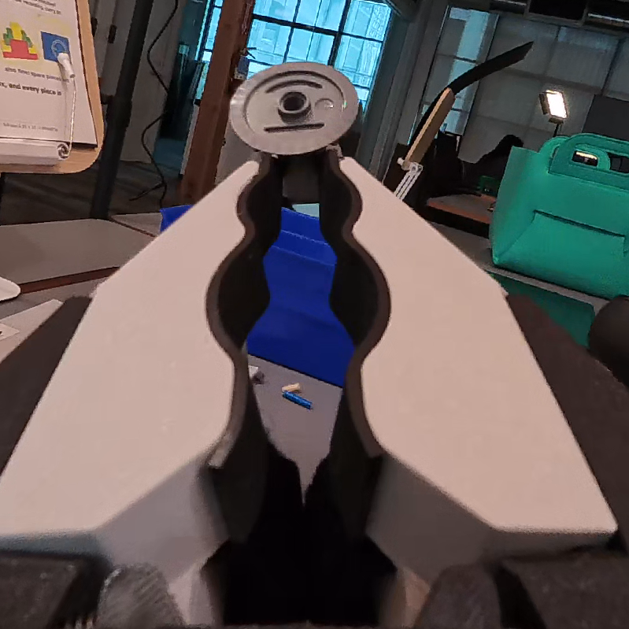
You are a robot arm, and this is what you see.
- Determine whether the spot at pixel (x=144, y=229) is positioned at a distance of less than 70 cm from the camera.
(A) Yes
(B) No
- B
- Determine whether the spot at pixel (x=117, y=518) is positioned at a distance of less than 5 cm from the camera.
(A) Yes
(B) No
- B
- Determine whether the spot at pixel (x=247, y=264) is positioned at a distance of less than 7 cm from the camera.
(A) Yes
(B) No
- B
